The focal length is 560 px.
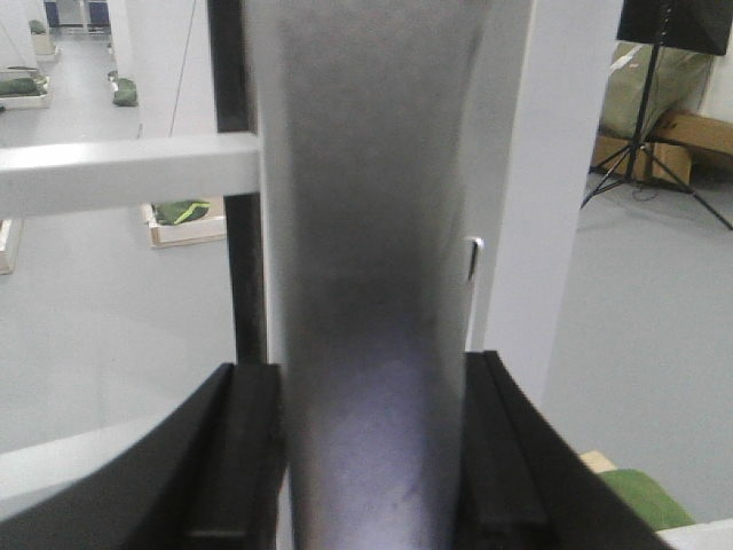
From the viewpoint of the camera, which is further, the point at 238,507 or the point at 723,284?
the point at 723,284

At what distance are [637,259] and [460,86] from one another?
245.3 centimetres

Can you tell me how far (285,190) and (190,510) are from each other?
0.046 metres

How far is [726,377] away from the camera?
5.156ft

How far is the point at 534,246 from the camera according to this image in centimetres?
24.8

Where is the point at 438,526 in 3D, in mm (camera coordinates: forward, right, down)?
(89, 14, 43)

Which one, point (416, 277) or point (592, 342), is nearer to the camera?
point (416, 277)

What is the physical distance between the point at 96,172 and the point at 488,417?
17.7cm

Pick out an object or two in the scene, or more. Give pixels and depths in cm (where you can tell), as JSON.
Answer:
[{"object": "grey handle", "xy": [379, 288], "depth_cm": 8.6}, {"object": "tripod", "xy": [643, 123]}]

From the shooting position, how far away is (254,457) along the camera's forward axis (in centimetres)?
8.4

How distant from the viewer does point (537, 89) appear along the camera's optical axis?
8.54 inches

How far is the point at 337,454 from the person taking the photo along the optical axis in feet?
0.306

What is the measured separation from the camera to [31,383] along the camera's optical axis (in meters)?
1.449

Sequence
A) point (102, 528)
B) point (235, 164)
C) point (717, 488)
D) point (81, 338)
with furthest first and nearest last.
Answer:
1. point (81, 338)
2. point (717, 488)
3. point (235, 164)
4. point (102, 528)

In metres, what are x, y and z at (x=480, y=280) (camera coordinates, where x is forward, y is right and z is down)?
(0.251, 0.058, 0.012)

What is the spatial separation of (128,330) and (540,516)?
5.775ft

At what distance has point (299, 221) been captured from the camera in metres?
0.084

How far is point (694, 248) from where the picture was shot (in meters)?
2.333
